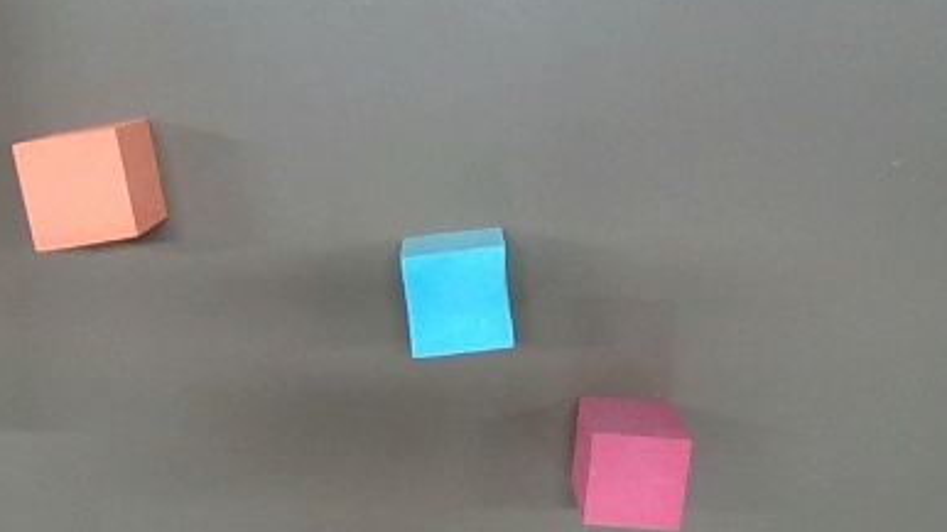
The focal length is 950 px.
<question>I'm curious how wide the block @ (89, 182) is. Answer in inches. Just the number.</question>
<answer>3</answer>
